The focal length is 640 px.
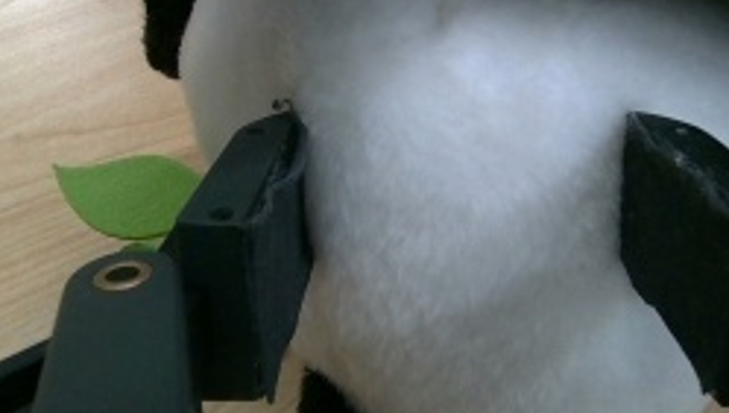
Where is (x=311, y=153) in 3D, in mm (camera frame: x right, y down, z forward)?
(-7, -7, 87)

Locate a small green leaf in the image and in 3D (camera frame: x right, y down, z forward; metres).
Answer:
[130, 197], at (-0.066, -0.003, 0.184)

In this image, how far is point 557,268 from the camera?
8.4 cm

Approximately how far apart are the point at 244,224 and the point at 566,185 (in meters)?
0.04

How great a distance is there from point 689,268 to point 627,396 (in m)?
0.03

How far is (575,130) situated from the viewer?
8.2 centimetres

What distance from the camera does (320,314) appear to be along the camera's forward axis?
9.2 centimetres

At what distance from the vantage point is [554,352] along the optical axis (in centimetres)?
8.8

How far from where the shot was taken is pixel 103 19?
220 millimetres

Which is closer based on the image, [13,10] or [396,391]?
[396,391]

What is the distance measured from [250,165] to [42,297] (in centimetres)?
11.2

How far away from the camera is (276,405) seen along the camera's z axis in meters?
0.16

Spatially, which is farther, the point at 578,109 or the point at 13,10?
the point at 13,10

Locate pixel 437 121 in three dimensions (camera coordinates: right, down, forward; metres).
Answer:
(0.009, -0.011, 0.080)

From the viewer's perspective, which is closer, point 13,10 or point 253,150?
point 253,150

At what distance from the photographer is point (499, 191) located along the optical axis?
80 millimetres

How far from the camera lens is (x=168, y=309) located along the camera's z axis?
0.06m

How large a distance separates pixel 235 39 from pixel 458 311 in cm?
5.3
